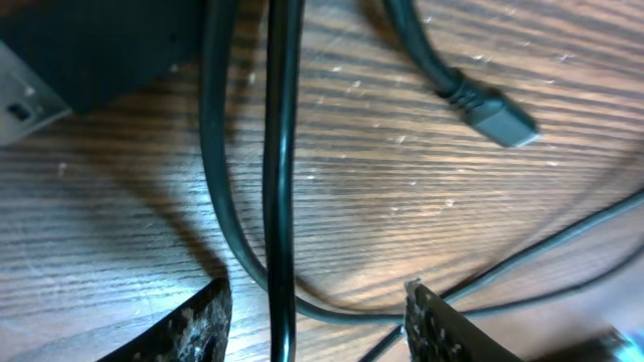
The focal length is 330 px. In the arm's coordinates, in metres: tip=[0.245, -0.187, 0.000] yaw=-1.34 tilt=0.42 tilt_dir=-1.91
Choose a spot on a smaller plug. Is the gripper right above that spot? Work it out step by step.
Smaller plug: at (493, 115)
Spot straight below the gripper: (306, 264)
Error right in the image ~ 0.049 m
Error up in the image ~ 0.047 m
Image right, in the arm's axes = (cos(yaw), sin(yaw)) = (cos(-1.34), sin(-1.34)) = (0.229, -0.973)
Image up, in the arm's axes = (-sin(yaw), cos(yaw)) = (0.973, 0.229)
Move = error right * image right + error up * image up = 0.049 * (0.229, -0.973) + 0.047 * (0.973, 0.229) = (0.057, -0.037) m
New position = tip + move = (0.245, -0.187) + (0.057, -0.037) = (0.302, -0.224) m
Distance to move = sqrt(0.057**2 + (-0.037)**2) = 0.068 m
Lined up (within 0.02 m)? 0.068 >= 0.02, so no
